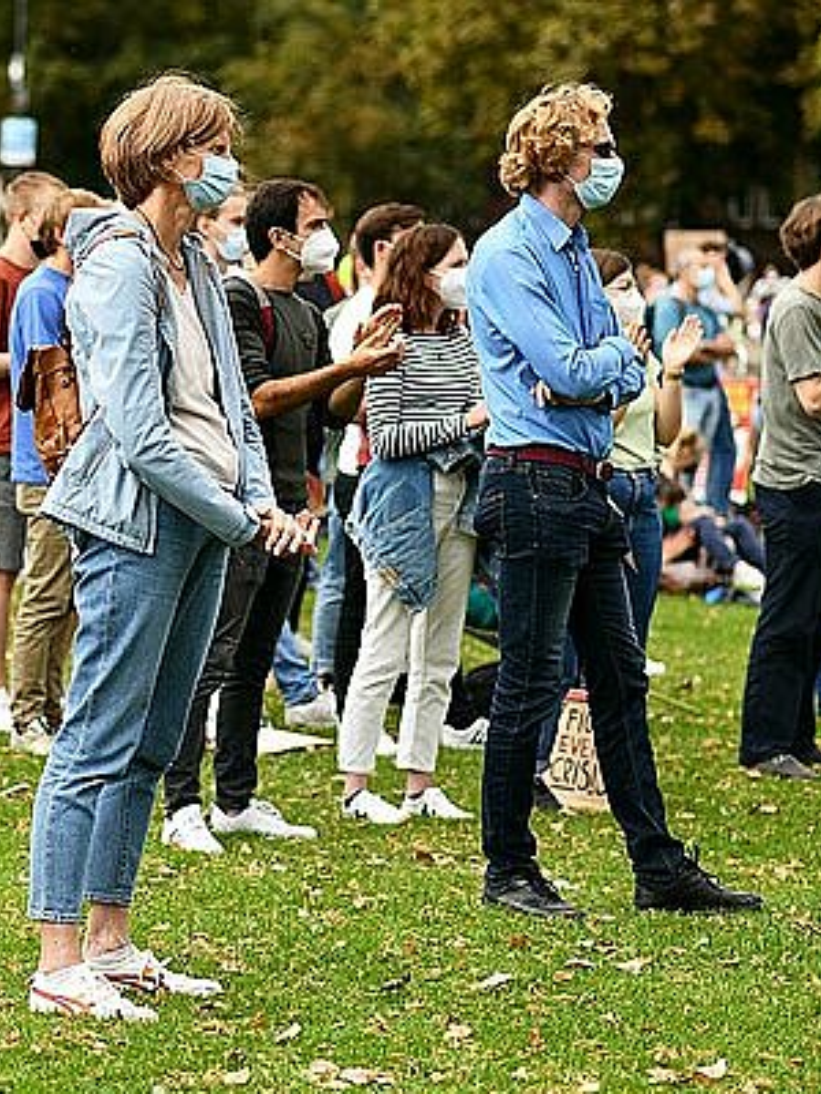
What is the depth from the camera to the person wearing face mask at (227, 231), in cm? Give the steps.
Opposite edges: (235, 189), (231, 274)
True size across the view ≈ 29.9 cm
Size in pixels = √((235 - 231)² + (274 - 189)²) = 85 px
Focal length ≈ 2900 px
Distance from the camera = focal length × true size / size in pixels = 2900 × 29.9 / 85 = 1020.1 cm
